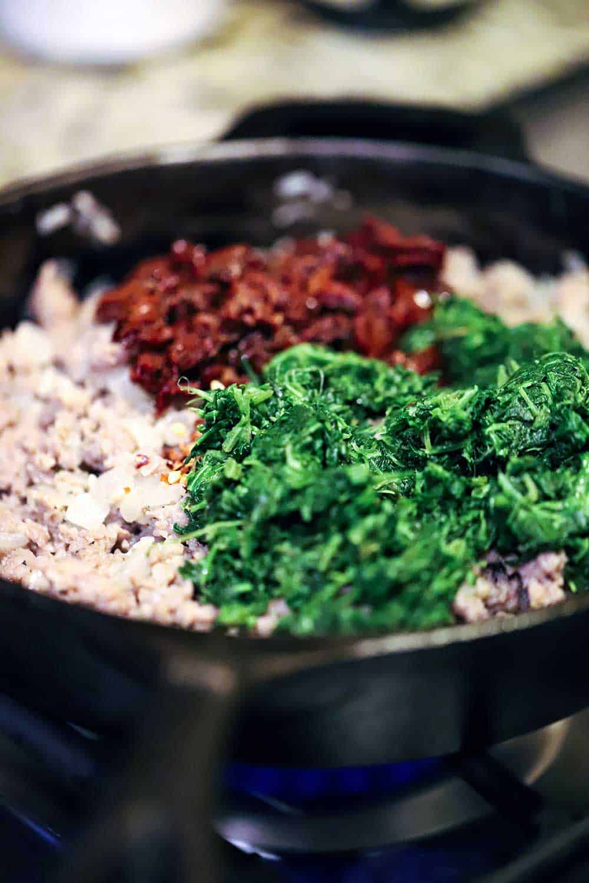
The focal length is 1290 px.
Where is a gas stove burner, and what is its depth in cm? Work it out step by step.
Pixel: (382, 798)
Edge pixels: (215, 825), (552, 761)
Size in pixels = √((552 - 215)² + (825 - 761)²) = 343 px
Physical size ≈ 9.5 cm
Distance = focal length · physical size / size in pixels = 1290 · 9.5 / 343 = 35.7 cm
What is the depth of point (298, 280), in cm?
46.8
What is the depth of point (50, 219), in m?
0.482
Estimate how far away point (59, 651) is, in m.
0.329
